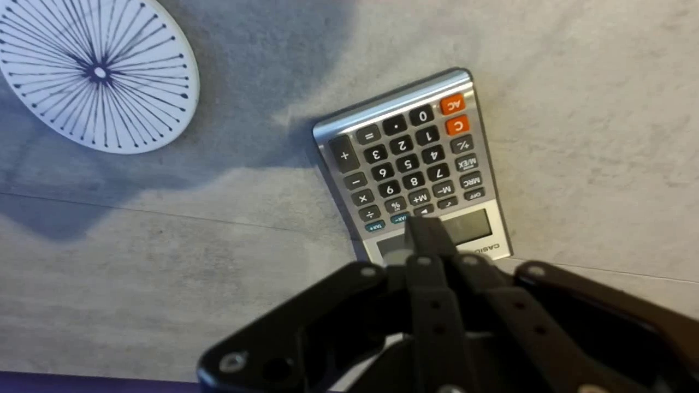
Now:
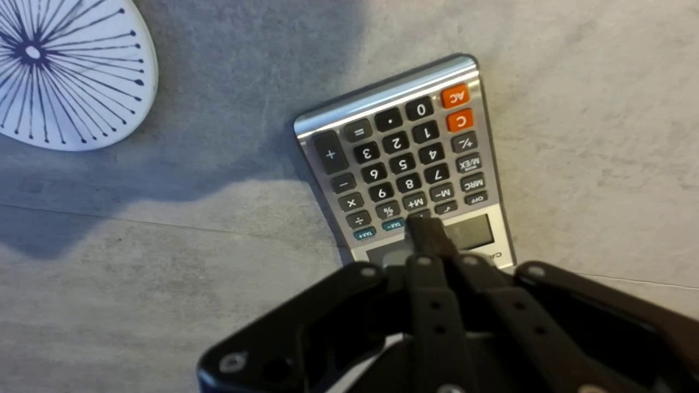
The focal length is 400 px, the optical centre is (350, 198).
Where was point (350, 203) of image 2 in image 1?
[362, 198]
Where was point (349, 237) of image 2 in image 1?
[361, 229]
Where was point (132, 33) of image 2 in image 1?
[180, 55]
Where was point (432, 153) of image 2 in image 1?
[434, 154]
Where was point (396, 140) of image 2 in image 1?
[402, 142]
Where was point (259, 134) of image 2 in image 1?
[283, 138]
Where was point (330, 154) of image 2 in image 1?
[344, 155]
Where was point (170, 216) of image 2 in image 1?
[205, 211]
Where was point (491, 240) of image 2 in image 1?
[489, 232]
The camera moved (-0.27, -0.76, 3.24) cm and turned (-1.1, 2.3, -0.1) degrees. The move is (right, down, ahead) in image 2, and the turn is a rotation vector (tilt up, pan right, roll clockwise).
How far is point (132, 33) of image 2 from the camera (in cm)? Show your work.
Same point in image 1: (180, 55)
Lens distortion: small
With the camera's turn undone = (180, 55) rotated by (1.1, -2.3, 0.1) degrees = (160, 43)
Shift in x = 160 - 132 = 28 px
Pixels from centre = 160 - 350 = -190 px
Depth = (focal length * move right - pixels from centre * move ahead) / shift = (400 * (-0.27) - (-190) * 3.24) / 28 = (-108 - (-615.6)) / 28 = 507.6 / 28 = 18.1 cm
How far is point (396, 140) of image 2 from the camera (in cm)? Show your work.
Same point in image 1: (402, 142)
Lens distortion: small
With the camera's turn undone = (402, 142) rotated by (1.1, -2.3, 0.1) degrees = (386, 134)
Shift in x = 386 - 396 = -10 px
Pixels from centre = 386 - 350 = 36 px
Depth = (focal length * move right - pixels from centre * move ahead) / shift = (400 * (-0.27) - 36 * 3.24) / (-10) = (-108 - 116.64) / (-10) = -224.64 / (-10) = 22.5 cm
